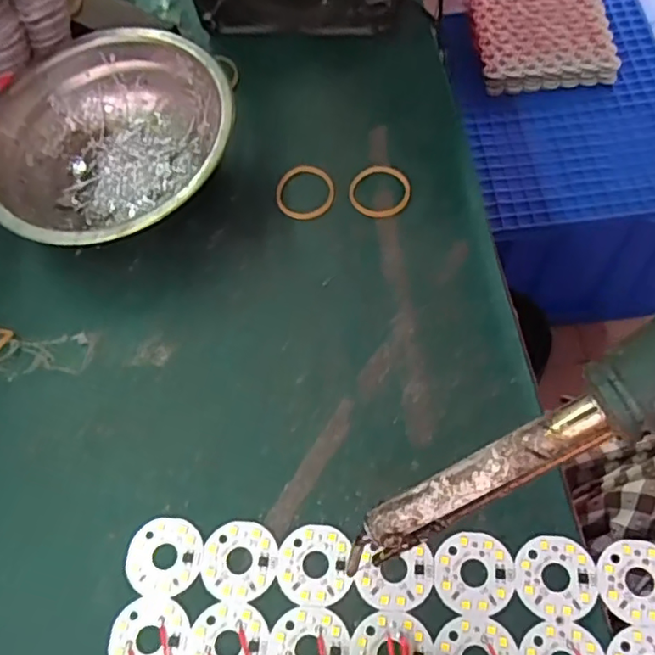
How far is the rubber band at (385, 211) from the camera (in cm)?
30.5
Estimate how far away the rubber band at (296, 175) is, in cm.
30.9
